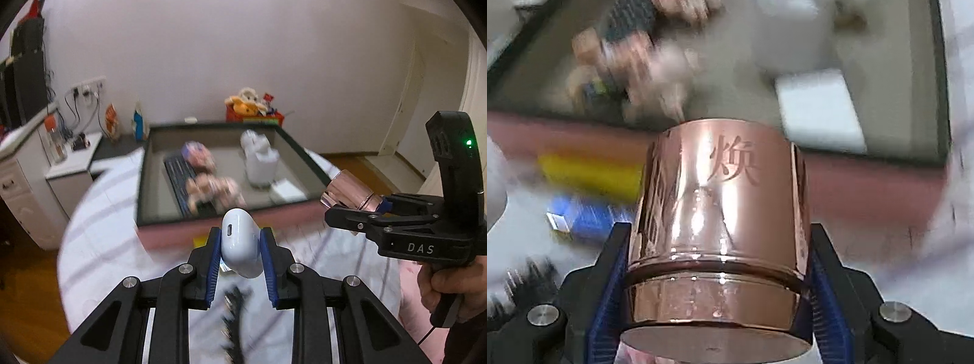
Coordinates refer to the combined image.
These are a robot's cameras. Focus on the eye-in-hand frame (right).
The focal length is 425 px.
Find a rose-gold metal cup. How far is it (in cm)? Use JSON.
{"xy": [719, 228], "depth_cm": 8.9}
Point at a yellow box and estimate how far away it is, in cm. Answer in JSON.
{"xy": [585, 174], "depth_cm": 23.0}
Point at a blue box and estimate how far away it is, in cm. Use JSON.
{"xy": [582, 219], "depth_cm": 21.9}
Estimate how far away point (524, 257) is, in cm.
22.2
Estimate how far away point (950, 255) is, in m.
0.174
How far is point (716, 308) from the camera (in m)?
0.079
